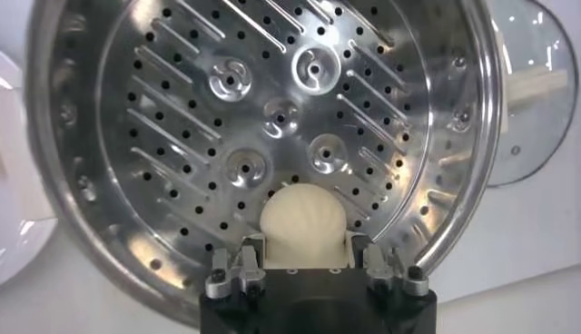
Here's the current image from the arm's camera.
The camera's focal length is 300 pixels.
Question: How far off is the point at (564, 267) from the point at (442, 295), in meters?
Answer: 0.238

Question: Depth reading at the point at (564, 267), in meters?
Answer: 0.514

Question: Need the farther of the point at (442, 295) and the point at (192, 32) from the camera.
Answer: point at (442, 295)

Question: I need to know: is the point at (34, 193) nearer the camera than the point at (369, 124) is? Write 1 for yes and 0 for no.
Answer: 1

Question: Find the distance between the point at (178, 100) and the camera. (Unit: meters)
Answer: 0.240

